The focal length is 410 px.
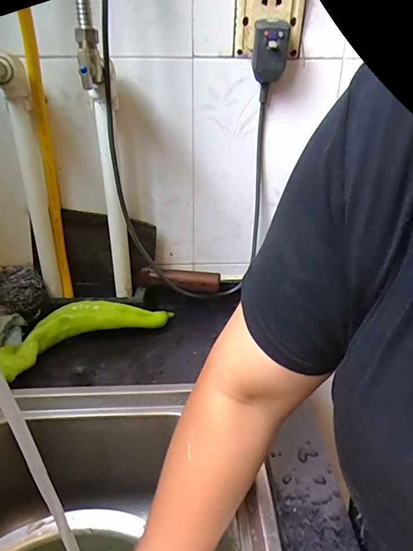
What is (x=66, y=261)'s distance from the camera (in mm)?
627

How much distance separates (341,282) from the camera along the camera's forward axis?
246mm

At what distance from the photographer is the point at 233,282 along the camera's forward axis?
671 mm

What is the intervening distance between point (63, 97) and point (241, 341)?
0.41 metres

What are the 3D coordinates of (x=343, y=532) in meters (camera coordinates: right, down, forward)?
(0.121, 0.227, 0.360)

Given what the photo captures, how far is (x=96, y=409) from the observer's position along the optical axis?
49.3 cm

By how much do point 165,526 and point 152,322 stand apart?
0.31m

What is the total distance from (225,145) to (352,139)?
0.38 meters

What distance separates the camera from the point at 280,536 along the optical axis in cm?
35.5

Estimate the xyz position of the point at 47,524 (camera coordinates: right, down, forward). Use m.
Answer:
(-0.173, 0.269, 0.442)

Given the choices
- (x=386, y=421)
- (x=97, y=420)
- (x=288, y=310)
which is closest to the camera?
(x=386, y=421)

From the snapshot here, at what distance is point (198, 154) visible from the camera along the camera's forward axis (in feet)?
1.93

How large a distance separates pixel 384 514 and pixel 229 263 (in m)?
0.48

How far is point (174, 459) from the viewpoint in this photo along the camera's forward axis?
35.8 cm

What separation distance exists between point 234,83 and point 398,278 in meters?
0.43

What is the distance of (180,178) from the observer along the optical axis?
601 millimetres

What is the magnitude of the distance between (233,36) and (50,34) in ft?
0.75

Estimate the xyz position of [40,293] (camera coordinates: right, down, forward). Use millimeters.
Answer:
(-239, 26, 586)

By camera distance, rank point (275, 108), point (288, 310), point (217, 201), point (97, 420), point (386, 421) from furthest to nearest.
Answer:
1. point (217, 201)
2. point (275, 108)
3. point (97, 420)
4. point (288, 310)
5. point (386, 421)

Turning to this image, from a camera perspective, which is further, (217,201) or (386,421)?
(217,201)

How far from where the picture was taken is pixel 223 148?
1.920ft

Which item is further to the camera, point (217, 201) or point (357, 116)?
point (217, 201)

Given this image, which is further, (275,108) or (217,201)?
(217,201)
